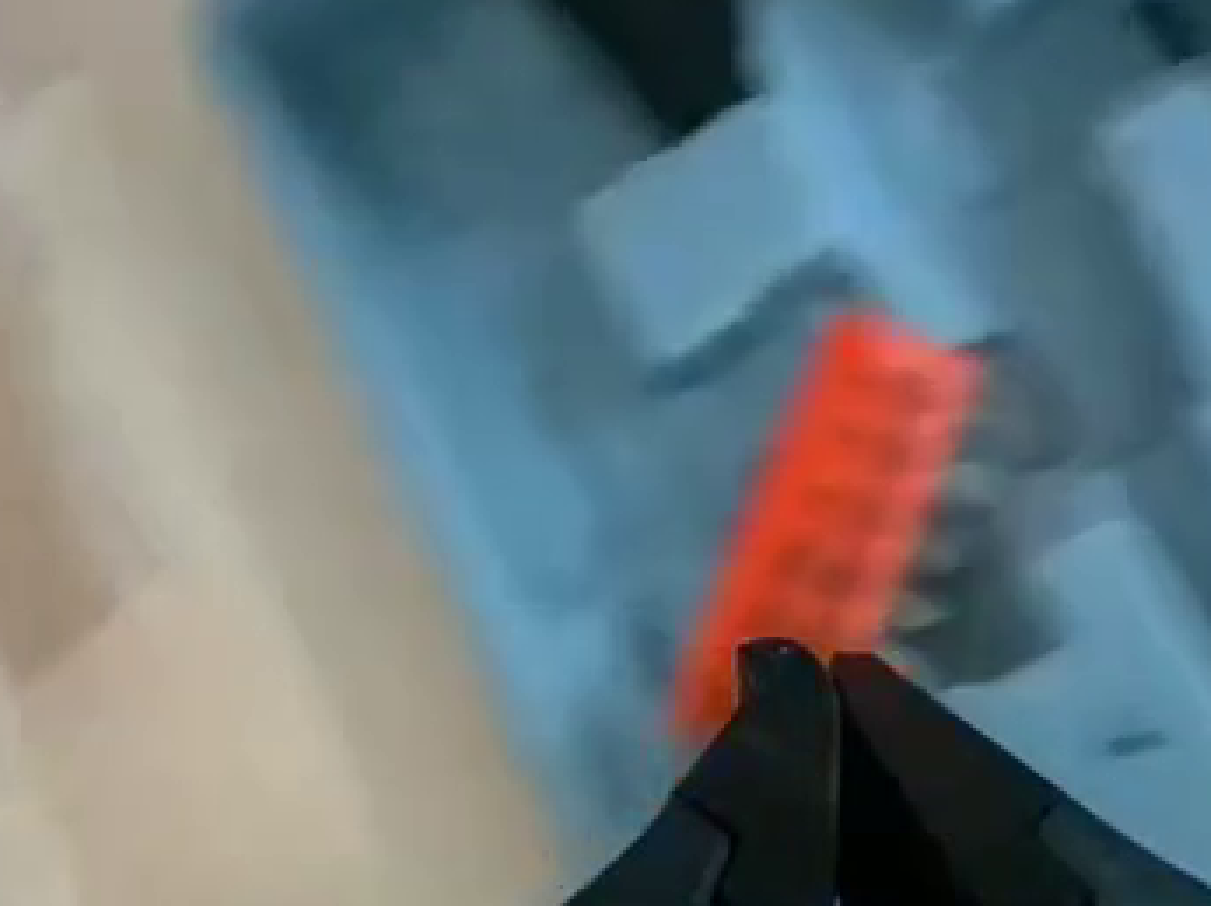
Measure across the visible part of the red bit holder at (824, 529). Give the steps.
Real size ≈ 2.1 cm
Opposite edges: (744, 511), (907, 576)
Size in pixels = √((907 − 744)² + (576 − 511)²) = 175 px
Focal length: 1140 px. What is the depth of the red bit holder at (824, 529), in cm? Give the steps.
Distance from the camera = focal length × real size ÷ size in pixels = 1140 × 2.1 ÷ 175 = 13.7 cm
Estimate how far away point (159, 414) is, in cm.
18.4
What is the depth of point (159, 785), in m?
0.178
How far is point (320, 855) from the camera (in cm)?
16.7
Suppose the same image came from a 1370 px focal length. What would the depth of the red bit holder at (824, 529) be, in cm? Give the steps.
Distance from the camera = focal length × real size ÷ size in pixels = 1370 × 2.1 ÷ 175 = 16.4 cm
